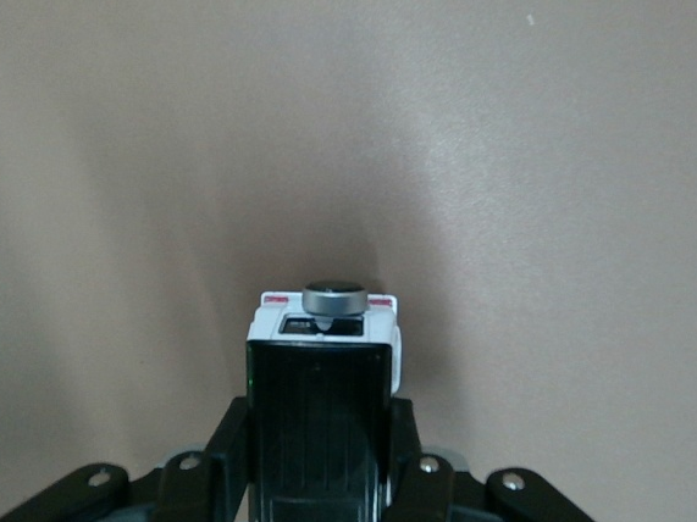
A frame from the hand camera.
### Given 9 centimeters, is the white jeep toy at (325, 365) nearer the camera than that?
no

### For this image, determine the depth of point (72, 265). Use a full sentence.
The distance from the camera to point (72, 265) comes out to 19.3 centimeters.

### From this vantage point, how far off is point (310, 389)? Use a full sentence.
The camera depth at point (310, 389) is 14.2 centimeters.

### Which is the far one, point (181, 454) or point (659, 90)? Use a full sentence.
Of point (181, 454) and point (659, 90), the camera is farther from point (659, 90).

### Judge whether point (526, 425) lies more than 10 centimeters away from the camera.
yes

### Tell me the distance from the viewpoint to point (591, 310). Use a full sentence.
Point (591, 310) appears at a camera distance of 18.4 centimeters.

